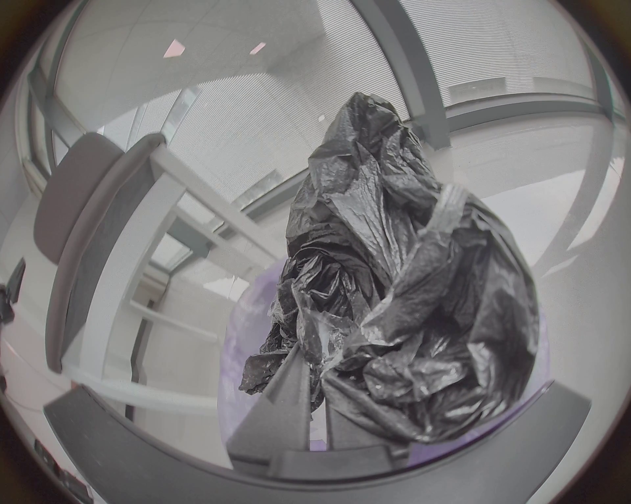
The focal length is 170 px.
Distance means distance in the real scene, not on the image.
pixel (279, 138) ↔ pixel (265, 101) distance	159 mm
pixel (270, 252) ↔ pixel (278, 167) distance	589 mm
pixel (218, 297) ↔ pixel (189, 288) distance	562 mm
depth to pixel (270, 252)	296 mm
